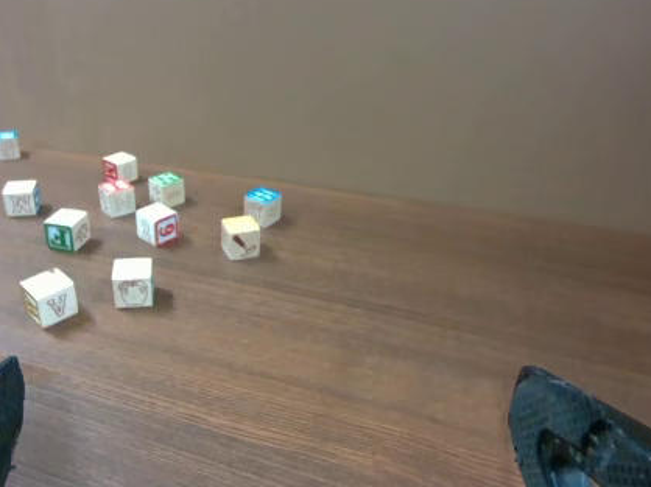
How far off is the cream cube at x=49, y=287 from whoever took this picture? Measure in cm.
38.2 cm.
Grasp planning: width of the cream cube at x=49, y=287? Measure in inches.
1.5 in.
